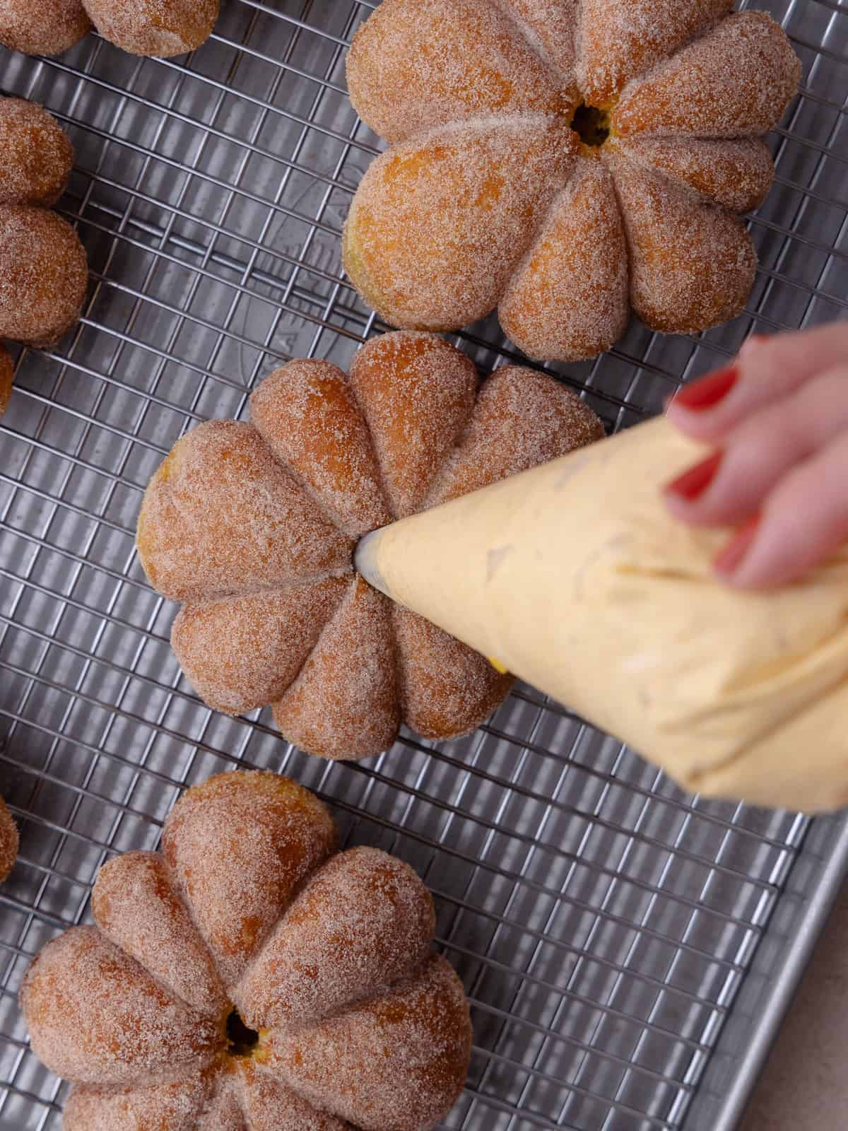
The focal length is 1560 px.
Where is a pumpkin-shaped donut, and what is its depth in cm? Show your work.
Location: (311, 525)
Edge pixels: (226, 708), (461, 355)
Apparent size = √((461 − 226)² + (708 − 355)²) = 424 px
True size ≈ 8.9 cm
Distance = focal length × true size / apparent size = 1560 × 8.9 / 424 = 32.7 cm
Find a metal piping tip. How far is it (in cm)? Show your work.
Location: (370, 561)
Edge pixels: (365, 535), (387, 596)
Apparent size = √((387 − 365)² + (596 − 535)²) = 65 px
True size ≈ 1.3 cm
Distance = focal length × true size / apparent size = 1560 × 1.3 / 65 = 31.2 cm
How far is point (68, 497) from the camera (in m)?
0.38
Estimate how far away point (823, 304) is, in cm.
37.7
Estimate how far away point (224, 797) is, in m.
0.34
